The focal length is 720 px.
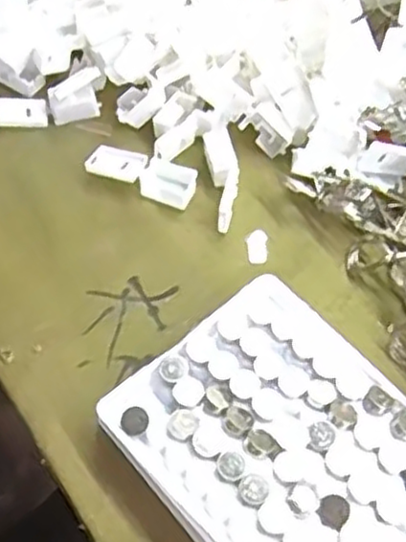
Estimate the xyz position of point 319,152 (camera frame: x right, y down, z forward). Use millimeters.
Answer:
(57, -58, 355)

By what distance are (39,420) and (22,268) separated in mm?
76

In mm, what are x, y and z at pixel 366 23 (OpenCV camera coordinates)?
(80, -122, 353)

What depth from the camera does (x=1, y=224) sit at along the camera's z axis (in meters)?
0.35

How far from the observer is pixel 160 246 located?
348mm

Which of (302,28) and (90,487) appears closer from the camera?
(90,487)

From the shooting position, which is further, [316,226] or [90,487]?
[316,226]

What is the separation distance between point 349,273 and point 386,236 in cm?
2.6

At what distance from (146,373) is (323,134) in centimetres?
14.9

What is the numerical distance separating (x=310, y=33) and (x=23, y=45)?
15.7cm

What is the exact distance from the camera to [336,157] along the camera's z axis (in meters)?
0.36

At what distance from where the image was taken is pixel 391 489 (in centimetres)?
26.4

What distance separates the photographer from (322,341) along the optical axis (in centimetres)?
29.4

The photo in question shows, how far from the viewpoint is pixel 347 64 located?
1.140 feet

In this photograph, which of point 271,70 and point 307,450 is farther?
point 271,70

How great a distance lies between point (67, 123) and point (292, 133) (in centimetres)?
12.1

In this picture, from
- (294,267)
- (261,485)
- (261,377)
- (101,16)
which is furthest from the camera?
(101,16)

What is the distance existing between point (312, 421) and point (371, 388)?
0.088ft

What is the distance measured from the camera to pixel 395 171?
36.4cm

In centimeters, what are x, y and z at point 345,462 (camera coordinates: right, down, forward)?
(5.2, 7.0, 26.7)

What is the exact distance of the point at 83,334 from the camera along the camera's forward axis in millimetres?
322

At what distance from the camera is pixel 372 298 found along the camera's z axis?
1.093 feet

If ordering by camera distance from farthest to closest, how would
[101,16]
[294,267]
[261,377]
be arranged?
[101,16], [294,267], [261,377]
